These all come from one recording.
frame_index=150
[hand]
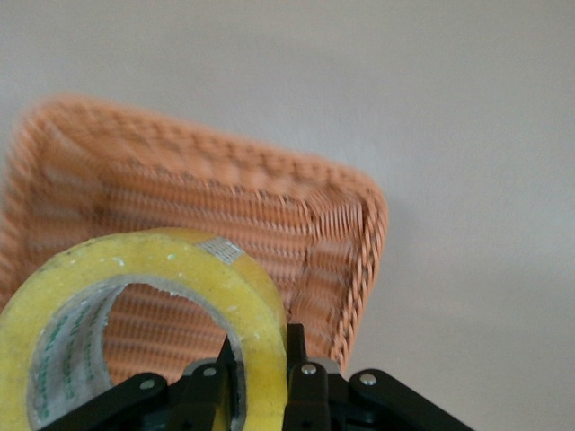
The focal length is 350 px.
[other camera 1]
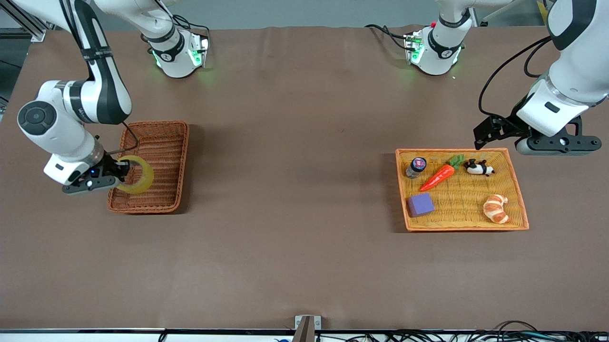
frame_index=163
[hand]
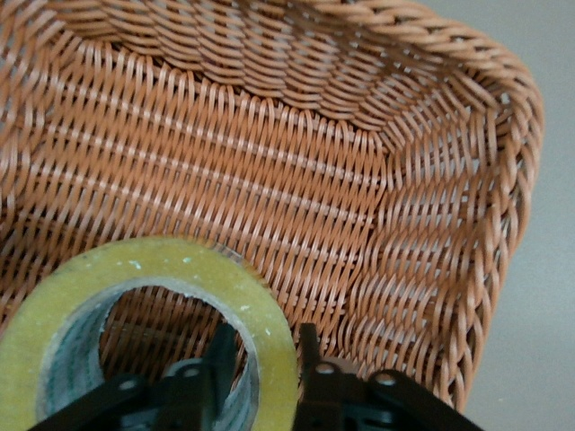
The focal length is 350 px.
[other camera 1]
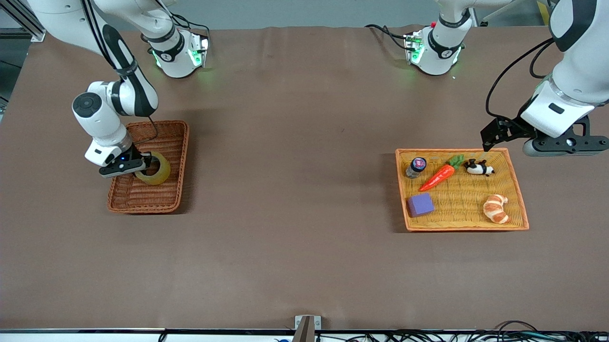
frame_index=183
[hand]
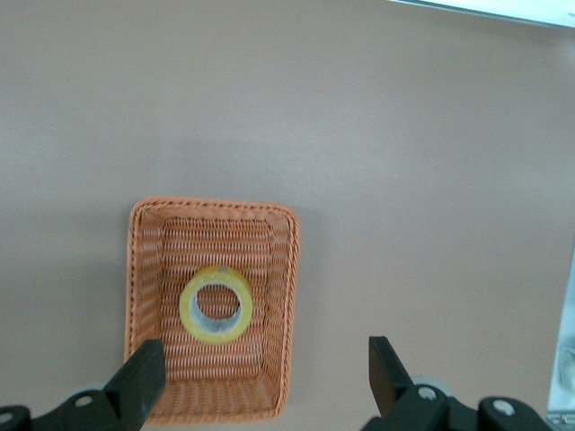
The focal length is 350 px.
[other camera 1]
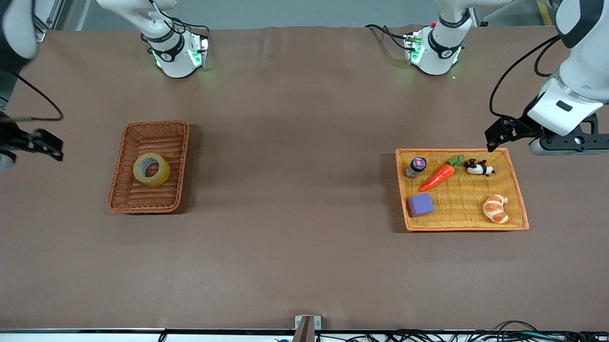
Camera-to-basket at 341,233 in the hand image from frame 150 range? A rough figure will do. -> Around 264 mm
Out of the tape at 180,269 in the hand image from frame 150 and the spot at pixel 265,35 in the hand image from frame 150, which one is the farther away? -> The spot at pixel 265,35 in the hand image from frame 150
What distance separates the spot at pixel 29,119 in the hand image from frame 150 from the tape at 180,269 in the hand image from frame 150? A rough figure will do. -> Around 167 mm
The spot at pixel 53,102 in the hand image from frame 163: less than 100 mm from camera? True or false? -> False
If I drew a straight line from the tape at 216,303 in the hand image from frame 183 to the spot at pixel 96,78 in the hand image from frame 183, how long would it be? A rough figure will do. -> Around 391 mm
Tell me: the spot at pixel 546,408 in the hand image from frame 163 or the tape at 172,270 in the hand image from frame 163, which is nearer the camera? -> The tape at 172,270 in the hand image from frame 163
